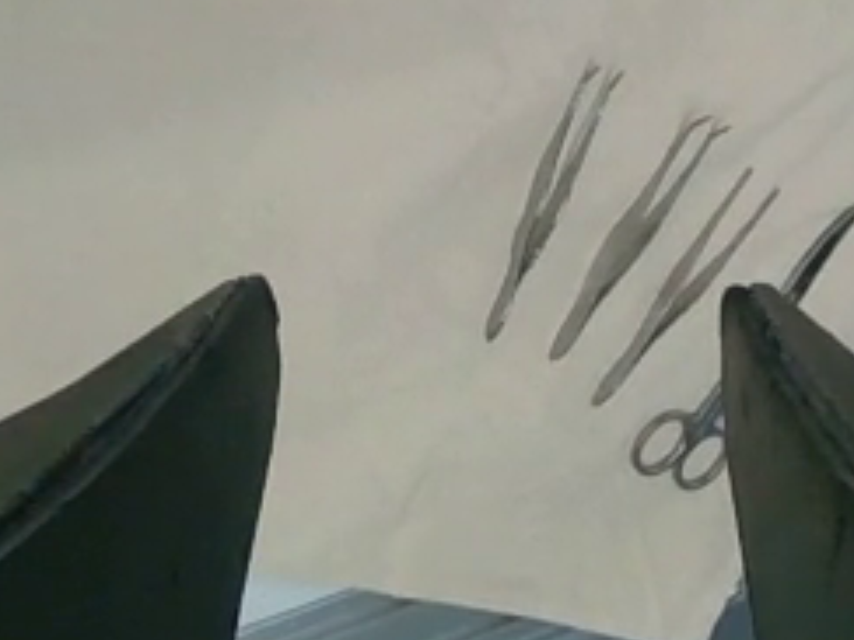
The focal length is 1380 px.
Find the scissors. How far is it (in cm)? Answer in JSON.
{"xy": [670, 445], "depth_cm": 53.2}
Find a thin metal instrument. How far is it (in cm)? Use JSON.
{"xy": [691, 274], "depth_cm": 49.8}
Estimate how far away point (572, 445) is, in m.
0.503
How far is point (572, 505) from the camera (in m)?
0.517
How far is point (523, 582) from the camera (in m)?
0.521
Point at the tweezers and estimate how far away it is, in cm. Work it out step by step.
Position in the image: (631, 236)
Endpoints: (550, 353), (711, 120)
Size in the image = sqrt((711 - 550)^2 + (353 - 120)^2) = 283 px
Actual size: about 9.8 cm
Depth = focal length * actual size / size in the image = 1380 * 9.8 / 283 = 47.8 cm
